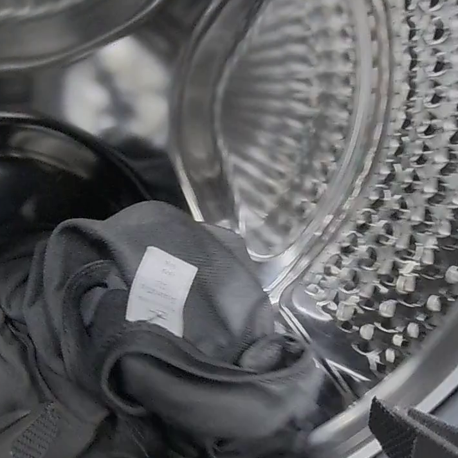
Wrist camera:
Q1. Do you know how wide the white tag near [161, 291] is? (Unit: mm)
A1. Roughly 21 millimeters.

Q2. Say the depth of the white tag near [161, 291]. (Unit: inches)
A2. Roughly 4.8 inches.

